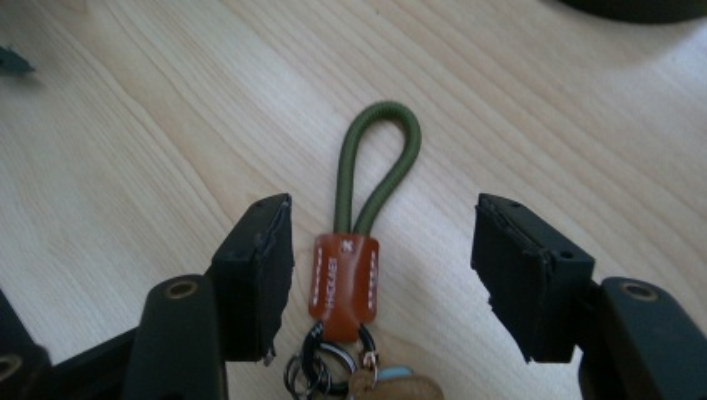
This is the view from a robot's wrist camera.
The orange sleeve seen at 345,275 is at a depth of 0.137 m.
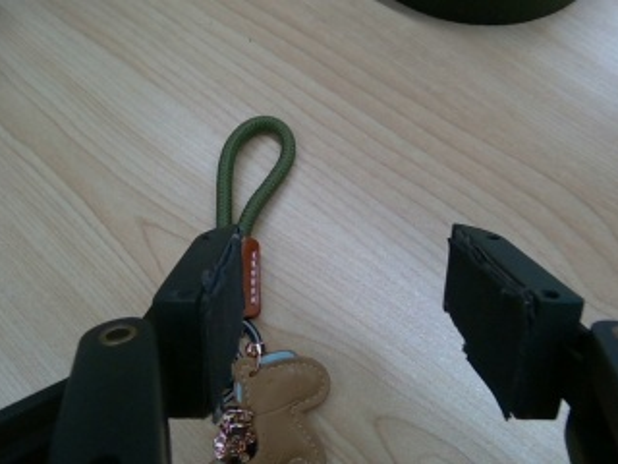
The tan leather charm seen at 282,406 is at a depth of 0.151 m.
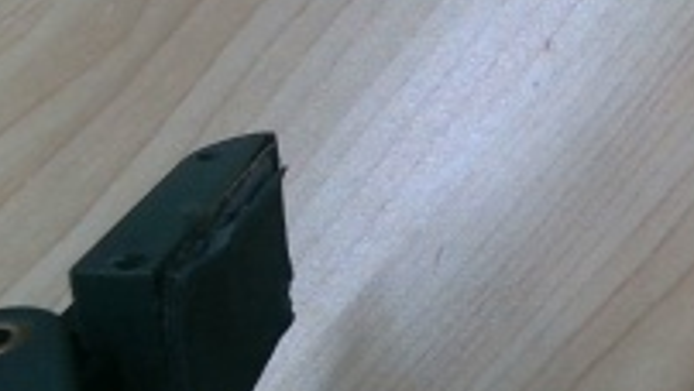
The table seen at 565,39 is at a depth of 0.152 m.
